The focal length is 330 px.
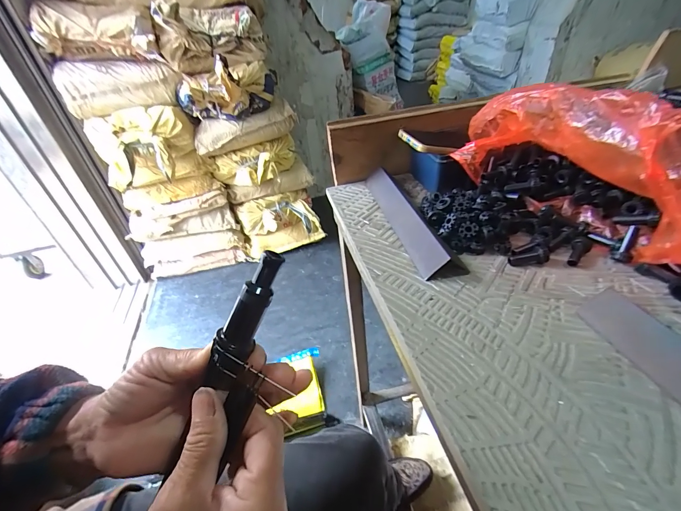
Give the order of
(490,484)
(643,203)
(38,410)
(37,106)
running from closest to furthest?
(490,484), (38,410), (643,203), (37,106)

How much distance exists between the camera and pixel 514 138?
1.412ft

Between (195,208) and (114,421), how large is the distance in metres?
1.450

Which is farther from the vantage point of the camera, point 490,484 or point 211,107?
point 211,107

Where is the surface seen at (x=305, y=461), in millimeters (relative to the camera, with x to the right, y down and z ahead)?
(-42, 244, 386)

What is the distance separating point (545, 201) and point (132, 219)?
158.9 centimetres

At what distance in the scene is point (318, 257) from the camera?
1.757m

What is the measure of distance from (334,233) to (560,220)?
1454mm

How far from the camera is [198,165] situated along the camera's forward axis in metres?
1.459

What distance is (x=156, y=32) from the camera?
1.207 metres

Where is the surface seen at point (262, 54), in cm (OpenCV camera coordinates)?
(-31.0, -79.6, 129.2)

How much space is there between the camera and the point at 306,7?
5.753 feet

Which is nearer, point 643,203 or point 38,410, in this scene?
point 38,410

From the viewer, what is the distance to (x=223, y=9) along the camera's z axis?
1323 millimetres

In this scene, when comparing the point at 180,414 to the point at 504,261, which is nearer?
the point at 180,414

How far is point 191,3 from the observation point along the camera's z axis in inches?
52.88

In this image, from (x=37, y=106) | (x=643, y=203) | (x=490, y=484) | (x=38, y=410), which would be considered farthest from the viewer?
(x=37, y=106)

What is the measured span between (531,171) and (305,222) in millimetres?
1303

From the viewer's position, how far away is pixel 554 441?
0.696 ft

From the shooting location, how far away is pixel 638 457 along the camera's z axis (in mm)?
203

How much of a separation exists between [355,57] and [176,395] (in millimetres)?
2172

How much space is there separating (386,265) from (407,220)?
0.077 metres

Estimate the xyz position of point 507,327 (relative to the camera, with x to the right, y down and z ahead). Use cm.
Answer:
(14.7, 6.3, 28.7)
